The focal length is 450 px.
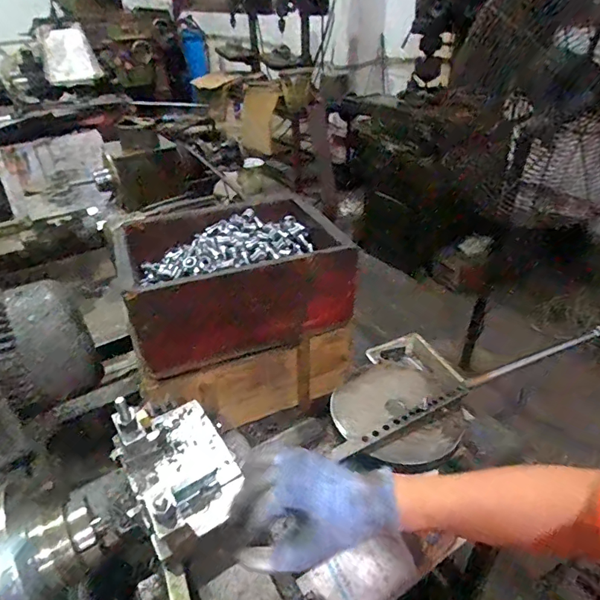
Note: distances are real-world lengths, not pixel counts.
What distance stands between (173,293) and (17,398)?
26.1 cm

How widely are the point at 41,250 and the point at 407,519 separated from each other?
3.690ft

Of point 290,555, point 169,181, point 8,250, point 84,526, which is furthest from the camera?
point 169,181

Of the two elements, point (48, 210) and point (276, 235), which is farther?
point (48, 210)

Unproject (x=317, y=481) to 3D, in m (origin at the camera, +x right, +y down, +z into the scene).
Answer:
(0.014, 0.147, 0.355)

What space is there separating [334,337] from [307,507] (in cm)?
45.9

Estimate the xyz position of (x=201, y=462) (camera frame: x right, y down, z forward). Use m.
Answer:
(-0.116, 0.191, 0.516)

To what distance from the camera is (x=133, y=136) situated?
129.1 centimetres

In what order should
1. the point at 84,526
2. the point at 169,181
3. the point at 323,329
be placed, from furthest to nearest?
the point at 169,181
the point at 323,329
the point at 84,526

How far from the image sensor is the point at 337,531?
0.343 m

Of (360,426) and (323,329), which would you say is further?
(323,329)

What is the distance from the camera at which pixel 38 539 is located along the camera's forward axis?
388 millimetres

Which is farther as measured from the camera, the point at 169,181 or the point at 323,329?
the point at 169,181

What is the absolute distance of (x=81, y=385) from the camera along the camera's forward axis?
0.678 metres

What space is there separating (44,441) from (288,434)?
37.4 centimetres

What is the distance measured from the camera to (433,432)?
2.024ft

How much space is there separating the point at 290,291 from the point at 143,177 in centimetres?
81.4

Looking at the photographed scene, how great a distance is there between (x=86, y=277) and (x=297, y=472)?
105.1cm

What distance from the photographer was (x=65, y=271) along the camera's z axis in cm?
119.6

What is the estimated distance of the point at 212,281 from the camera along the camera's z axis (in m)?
0.647

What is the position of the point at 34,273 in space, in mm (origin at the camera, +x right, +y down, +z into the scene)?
(-705, -69, 1183)

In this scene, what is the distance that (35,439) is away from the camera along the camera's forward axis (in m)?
0.655

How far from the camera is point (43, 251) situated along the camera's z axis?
1144 millimetres
